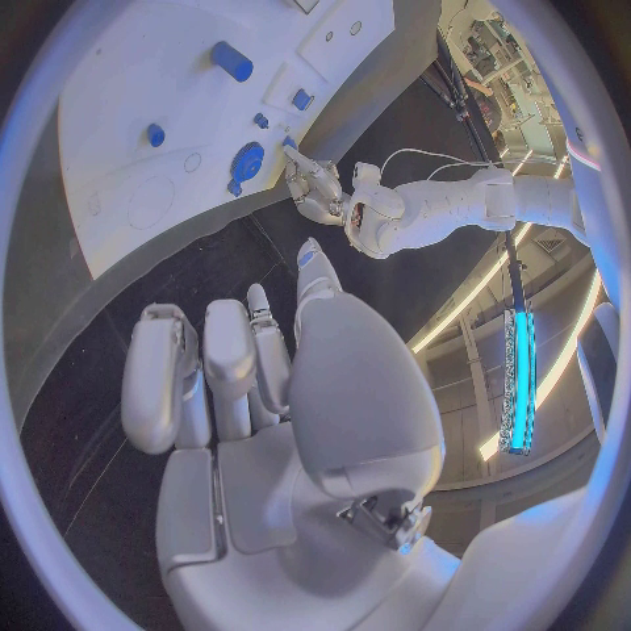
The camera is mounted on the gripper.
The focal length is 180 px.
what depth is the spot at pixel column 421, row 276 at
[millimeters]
1027
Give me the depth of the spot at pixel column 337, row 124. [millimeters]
349
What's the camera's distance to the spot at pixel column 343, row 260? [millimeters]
1030
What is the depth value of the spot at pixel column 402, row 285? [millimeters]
1061
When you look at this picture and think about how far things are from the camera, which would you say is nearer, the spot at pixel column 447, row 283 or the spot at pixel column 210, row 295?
spot at pixel column 210, row 295
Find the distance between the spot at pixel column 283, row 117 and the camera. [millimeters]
211
